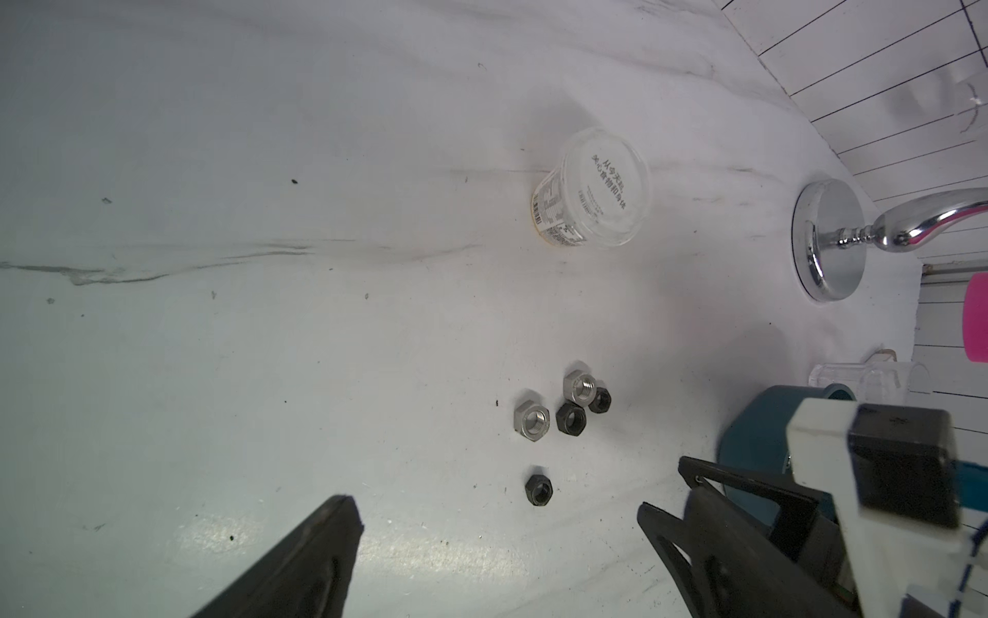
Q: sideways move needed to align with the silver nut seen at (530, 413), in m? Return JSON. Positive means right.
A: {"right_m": 0.015}
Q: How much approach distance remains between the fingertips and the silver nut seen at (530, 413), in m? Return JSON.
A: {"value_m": 0.136}
